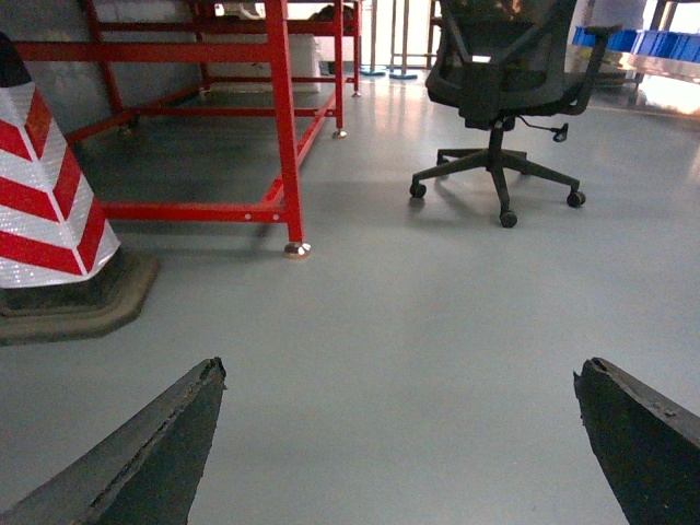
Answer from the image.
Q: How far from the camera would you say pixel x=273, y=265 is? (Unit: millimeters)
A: 1286
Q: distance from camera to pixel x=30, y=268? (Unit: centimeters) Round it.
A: 99
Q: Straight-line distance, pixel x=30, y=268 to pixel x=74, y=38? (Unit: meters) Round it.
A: 1.81
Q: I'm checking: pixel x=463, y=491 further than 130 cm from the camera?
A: no
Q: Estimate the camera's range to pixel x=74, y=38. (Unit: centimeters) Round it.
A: 220
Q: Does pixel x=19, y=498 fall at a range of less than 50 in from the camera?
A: yes
